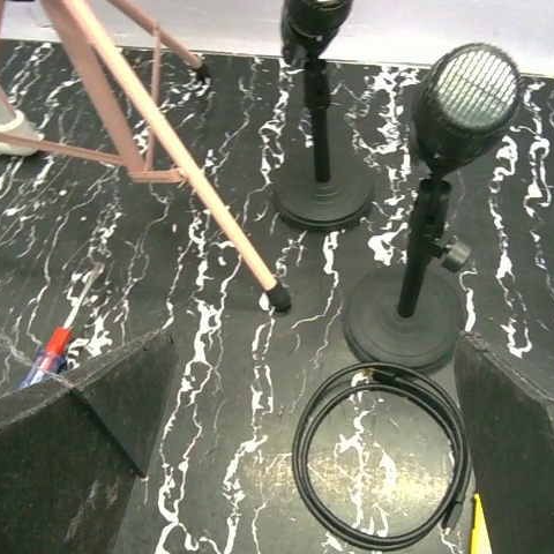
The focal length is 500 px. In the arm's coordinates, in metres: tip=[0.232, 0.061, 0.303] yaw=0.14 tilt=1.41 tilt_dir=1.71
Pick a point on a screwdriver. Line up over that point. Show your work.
Screwdriver: pixel (52, 354)
Spot straight below the gripper: (334, 489)
Gap right in the image ≈ -0.250 m
Gap up in the image ≈ 0.113 m
Image right, in the arm's axes = (cos(yaw), sin(yaw)) = (cos(0.14), sin(0.14)) = (0.990, 0.140)
Image up, in the arm's axes = (-sin(yaw), cos(yaw)) = (-0.140, 0.990)
Move = gap right × image right + gap up × image up = -0.250 × (0.990, 0.140) + 0.113 × (-0.140, 0.990) = (-0.263, 0.077) m
Goal = tip + move = (0.232, 0.061) + (-0.263, 0.077) = (-0.031, 0.138) m
Distance to move = √((-0.263)² + 0.077²) = 0.274 m
Lined up to begin with (within 0.02 m)? 0.274 ≥ 0.02, so no
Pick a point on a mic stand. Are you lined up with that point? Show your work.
Mic stand: pixel (405, 306)
Spot straight below the gripper: (334, 489)
Gap right in the image ≈ 0.066 m
Gap up in the image ≈ 0.143 m
Image right, in the arm's axes = (cos(yaw), sin(yaw)) = (cos(0.14), sin(0.14)) = (0.990, 0.140)
Image up, in the arm's axes = (-sin(yaw), cos(yaw)) = (-0.140, 0.990)
Move = gap right × image right + gap up × image up = 0.066 × (0.990, 0.140) + 0.143 × (-0.140, 0.990) = (0.045, 0.151) m
Goal = tip + move = (0.232, 0.061) + (0.045, 0.151) = (0.277, 0.212) m
Distance to move = √(0.045² + 0.151²) = 0.158 m
Lined up (within 0.02 m)? 0.158 ≥ 0.02, so no
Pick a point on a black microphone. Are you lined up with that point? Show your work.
Black microphone: pixel (306, 28)
Spot straight below the gripper: (334, 489)
Gap right in the image ≈ -0.011 m
Gap up in the image ≈ 0.262 m
Image right, in the arm's axes = (cos(yaw), sin(yaw)) = (cos(0.14), sin(0.14)) = (0.990, 0.140)
Image up, in the arm's axes = (-sin(yaw), cos(yaw)) = (-0.140, 0.990)
Move = gap right × image right + gap up × image up = -0.011 × (0.990, 0.140) + 0.262 × (-0.140, 0.990) = (-0.048, 0.258) m
Goal = tip + move = (0.232, 0.061) + (-0.048, 0.258) = (0.184, 0.319) m
Distance to move = √((-0.048)² + 0.258²) = 0.262 m
Lined up (within 0.02 m)? 0.262 ≥ 0.02, so no
